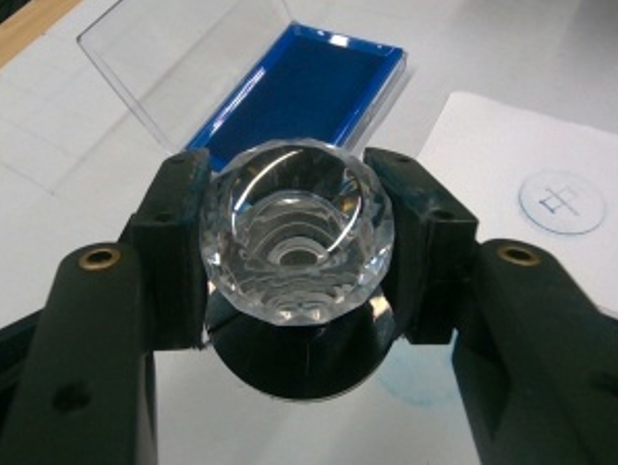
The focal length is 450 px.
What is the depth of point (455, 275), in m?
0.09
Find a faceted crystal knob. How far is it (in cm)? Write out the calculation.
Pixel: (297, 225)
Edge pixels: (297, 142), (297, 324)
Span in the image = 324 - 142 = 182 px
Physical span ≈ 4.1 cm
Distance from the camera = focal length · physical span / span in the image = 450 · 4.1 / 182 = 10.1 cm
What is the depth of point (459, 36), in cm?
30.7
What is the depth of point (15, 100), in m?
0.35
